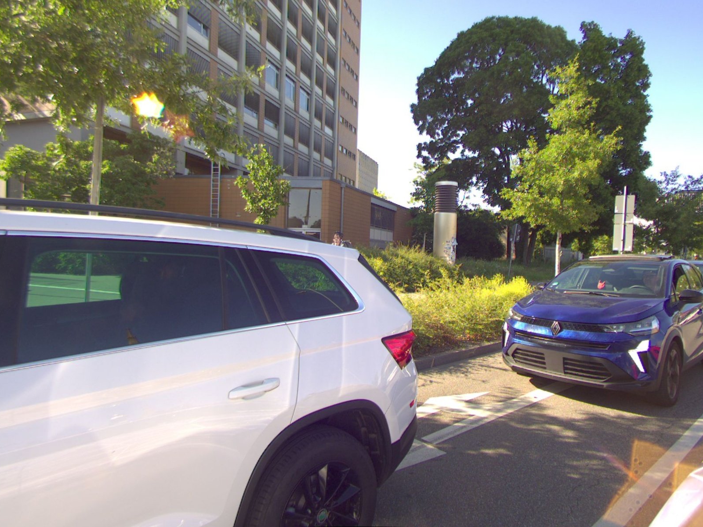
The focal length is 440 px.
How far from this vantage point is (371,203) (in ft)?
95.6

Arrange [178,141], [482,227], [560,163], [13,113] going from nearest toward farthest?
[13,113] < [178,141] < [560,163] < [482,227]

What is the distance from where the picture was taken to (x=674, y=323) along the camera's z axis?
448 cm

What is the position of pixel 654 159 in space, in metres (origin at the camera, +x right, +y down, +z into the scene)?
(20.60, -6.78, 29.40)

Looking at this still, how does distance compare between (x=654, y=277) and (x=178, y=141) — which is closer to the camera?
(x=178, y=141)

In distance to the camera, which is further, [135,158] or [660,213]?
[135,158]

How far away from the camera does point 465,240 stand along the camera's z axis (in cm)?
4350

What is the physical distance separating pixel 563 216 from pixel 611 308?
6813mm

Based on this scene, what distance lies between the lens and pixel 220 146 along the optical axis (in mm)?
4469

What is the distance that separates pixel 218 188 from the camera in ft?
79.0

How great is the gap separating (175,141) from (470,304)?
5487mm

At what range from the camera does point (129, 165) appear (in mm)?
20257

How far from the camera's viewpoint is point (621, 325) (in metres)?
4.51

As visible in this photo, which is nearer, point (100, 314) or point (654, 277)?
point (100, 314)

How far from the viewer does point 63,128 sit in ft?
18.0

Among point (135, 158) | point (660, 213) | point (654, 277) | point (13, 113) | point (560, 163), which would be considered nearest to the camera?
point (13, 113)

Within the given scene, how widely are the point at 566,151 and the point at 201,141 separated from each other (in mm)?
9690

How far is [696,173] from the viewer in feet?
90.2

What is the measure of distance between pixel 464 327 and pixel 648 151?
28.3 metres

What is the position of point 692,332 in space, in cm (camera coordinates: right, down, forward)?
(401, 78, 511)

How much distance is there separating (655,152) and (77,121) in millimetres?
34730

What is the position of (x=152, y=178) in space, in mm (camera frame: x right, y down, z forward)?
(-9802, -4045, 21519)

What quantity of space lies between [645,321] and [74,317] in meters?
5.10
